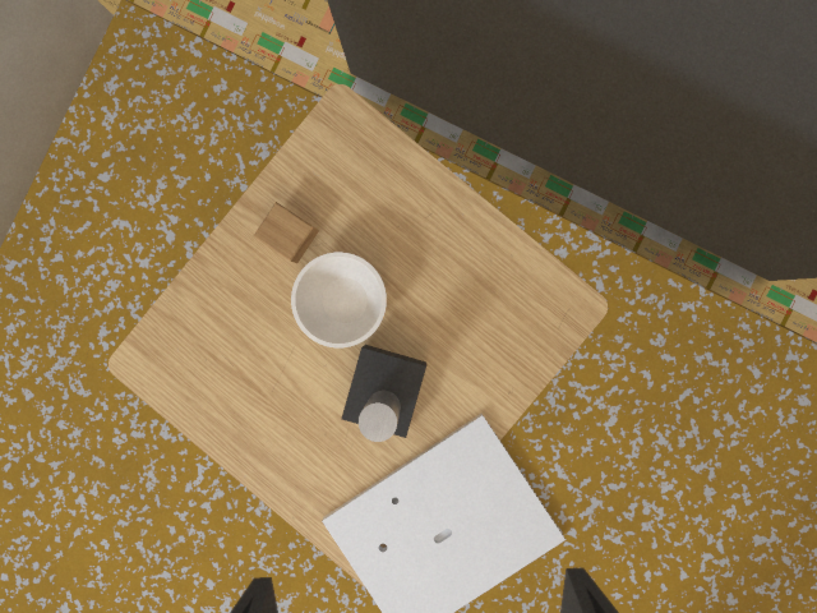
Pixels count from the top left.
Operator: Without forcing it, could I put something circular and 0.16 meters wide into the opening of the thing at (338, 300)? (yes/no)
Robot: No
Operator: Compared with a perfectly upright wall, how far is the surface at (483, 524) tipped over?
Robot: 90°
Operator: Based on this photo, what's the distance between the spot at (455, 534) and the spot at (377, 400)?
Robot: 0.17 meters
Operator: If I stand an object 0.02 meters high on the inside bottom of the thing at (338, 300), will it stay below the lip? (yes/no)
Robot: Yes
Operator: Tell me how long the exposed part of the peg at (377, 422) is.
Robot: 0.06 meters
